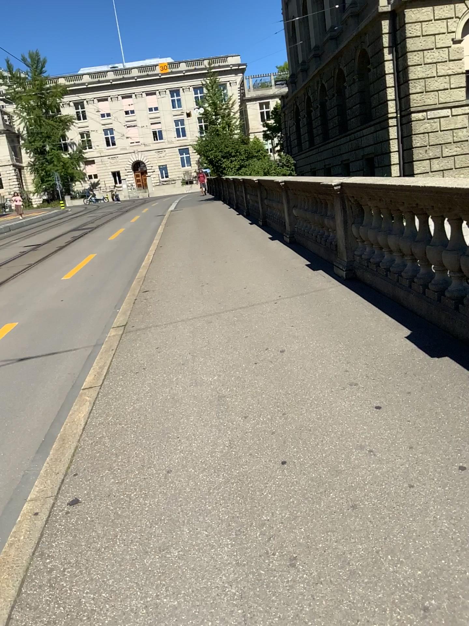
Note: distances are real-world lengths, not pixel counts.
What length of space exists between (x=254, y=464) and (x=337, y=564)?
77 cm

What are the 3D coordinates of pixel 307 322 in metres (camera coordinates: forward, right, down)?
(4.53, 0.63, 0.10)

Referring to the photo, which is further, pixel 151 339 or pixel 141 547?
pixel 151 339

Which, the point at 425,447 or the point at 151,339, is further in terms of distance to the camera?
the point at 151,339

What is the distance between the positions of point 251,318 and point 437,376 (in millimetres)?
2106

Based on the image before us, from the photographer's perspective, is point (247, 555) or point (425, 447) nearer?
point (247, 555)

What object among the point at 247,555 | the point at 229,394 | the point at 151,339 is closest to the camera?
the point at 247,555

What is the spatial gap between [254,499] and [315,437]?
543mm

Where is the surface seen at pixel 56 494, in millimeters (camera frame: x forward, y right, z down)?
(2590, -891, 907)

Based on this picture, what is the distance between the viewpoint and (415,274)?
13.9 ft

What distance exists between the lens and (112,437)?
10.0ft

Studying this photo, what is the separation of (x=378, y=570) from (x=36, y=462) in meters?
2.18

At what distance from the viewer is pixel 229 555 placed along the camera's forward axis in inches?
77.6

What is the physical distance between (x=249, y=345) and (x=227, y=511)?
2.09 metres

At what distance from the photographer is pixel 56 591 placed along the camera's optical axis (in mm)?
1945

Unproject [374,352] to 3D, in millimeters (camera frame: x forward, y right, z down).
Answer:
(3648, 968, 286)

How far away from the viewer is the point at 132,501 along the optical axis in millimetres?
2410

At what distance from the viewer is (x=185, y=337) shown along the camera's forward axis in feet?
15.2

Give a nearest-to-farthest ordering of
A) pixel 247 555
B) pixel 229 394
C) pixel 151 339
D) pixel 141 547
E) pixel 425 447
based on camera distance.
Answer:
pixel 247 555 → pixel 141 547 → pixel 425 447 → pixel 229 394 → pixel 151 339

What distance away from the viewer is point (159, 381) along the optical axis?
3783 mm

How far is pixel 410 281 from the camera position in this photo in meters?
4.30

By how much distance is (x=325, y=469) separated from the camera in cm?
239

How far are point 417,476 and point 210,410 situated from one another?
135cm
